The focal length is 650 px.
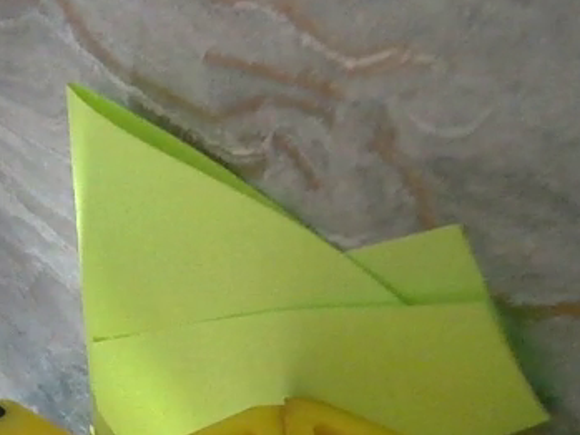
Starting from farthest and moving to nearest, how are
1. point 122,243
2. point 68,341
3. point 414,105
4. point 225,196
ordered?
point 68,341 > point 122,243 > point 225,196 > point 414,105

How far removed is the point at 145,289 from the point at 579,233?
75 millimetres

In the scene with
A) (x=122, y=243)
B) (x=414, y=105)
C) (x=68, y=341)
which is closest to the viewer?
(x=414, y=105)

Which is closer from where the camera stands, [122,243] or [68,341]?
[122,243]

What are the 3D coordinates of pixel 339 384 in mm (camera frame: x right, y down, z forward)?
(6, 21, 85)

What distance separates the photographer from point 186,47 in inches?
3.34

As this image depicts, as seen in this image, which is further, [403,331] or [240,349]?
[240,349]

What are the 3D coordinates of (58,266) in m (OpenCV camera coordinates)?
(-0.052, 0.011, 0.145)

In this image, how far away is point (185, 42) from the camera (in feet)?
0.278

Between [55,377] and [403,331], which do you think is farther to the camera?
[55,377]

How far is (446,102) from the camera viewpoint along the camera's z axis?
60 mm

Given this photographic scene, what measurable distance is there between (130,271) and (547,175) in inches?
2.99

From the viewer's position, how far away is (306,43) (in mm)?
70

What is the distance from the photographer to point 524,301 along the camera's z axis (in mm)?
61

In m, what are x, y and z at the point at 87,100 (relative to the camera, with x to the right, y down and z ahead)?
(-0.031, -0.018, 0.098)

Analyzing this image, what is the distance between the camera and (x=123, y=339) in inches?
4.88

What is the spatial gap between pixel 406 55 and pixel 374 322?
0.031m

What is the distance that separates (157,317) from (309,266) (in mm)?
42

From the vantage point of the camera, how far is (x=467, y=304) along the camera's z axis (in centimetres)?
6.6

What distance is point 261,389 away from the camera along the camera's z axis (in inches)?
3.87

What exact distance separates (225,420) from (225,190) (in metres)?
0.030

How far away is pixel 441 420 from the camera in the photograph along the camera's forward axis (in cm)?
7.4

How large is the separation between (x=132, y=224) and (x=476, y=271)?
0.060 m
